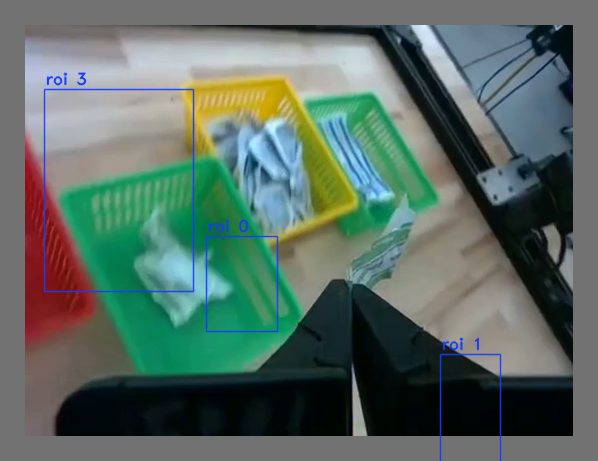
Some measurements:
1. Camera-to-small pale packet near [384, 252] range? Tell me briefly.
About 5.3 inches.
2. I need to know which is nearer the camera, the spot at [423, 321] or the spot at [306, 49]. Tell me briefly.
The spot at [423, 321].
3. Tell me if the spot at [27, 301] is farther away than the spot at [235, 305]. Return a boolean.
false
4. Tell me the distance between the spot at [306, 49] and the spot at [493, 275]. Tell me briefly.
Approximately 15.7 inches.
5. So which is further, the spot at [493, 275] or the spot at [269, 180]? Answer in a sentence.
The spot at [493, 275] is further.
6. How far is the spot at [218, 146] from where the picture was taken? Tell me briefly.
12.7 inches or so.
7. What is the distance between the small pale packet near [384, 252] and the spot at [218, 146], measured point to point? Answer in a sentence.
They're about 8.9 inches apart.
